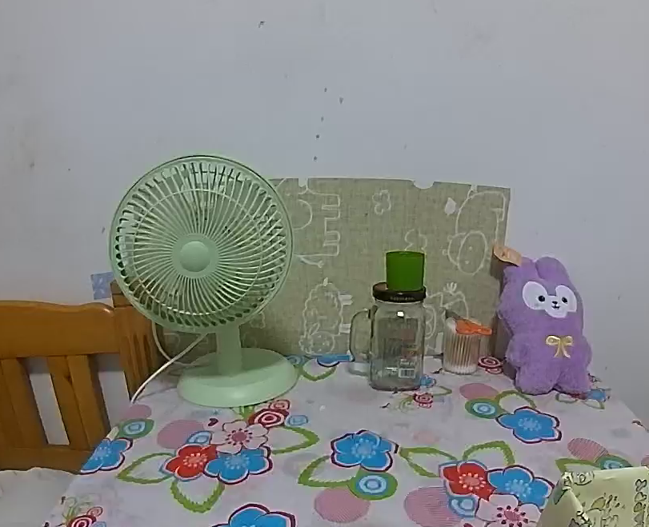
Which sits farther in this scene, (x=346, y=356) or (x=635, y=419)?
(x=346, y=356)

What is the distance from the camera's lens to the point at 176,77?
0.718 meters

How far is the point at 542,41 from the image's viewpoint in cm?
68.7

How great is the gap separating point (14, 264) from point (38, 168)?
0.178 meters

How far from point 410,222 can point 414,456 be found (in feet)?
1.238

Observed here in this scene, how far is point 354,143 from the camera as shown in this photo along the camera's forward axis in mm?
734

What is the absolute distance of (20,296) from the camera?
78.6 cm

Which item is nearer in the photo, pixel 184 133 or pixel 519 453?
pixel 519 453

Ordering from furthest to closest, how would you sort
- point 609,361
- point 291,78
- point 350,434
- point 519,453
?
point 609,361
point 291,78
point 350,434
point 519,453

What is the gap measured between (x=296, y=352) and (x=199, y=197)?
358 mm

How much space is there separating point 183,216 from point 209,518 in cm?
31.5

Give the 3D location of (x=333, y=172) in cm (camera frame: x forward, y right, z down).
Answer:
(74.4, 1.2, -14.0)

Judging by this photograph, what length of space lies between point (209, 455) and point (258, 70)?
55.1 cm

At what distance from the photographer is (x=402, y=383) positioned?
2.124 ft

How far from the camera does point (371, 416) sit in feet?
1.902

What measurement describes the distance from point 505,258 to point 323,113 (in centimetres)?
35.2

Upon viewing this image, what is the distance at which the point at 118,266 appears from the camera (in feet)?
1.825

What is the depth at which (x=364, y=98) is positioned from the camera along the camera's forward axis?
721 mm

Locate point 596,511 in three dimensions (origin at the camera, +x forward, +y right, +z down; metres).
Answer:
(0.289, 0.203, 0.172)

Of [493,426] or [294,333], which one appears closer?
[493,426]

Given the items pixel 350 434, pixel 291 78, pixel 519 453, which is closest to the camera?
pixel 519 453

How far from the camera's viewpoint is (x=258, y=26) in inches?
27.65

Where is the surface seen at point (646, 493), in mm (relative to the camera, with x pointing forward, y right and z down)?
(286, 247, 159)
